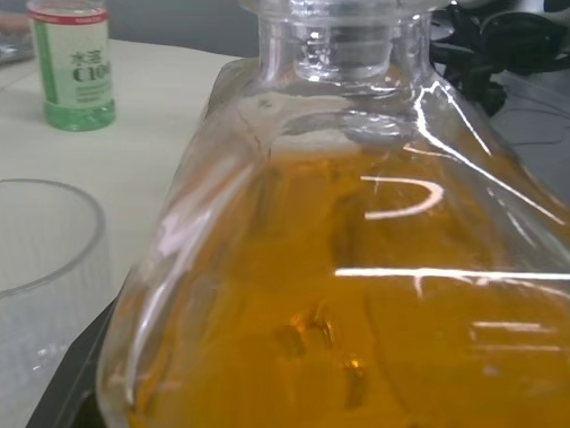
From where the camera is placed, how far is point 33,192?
17.4cm

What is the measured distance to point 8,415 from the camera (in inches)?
6.03

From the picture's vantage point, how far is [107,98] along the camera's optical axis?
413 mm

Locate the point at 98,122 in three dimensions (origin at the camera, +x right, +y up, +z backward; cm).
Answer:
(-17.3, 8.5, -41.1)

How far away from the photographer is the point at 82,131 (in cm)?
40.5

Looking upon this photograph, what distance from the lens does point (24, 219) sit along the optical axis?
0.177 metres

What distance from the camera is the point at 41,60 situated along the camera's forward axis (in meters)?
0.378

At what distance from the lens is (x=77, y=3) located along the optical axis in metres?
0.359

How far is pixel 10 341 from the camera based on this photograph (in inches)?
5.40

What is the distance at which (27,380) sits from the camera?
14.8 cm

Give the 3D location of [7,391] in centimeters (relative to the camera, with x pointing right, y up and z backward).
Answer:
(-9.1, -5.8, -14.7)

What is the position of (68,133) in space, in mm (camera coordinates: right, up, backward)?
(-195, 72, -400)

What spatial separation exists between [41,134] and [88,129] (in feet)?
0.129
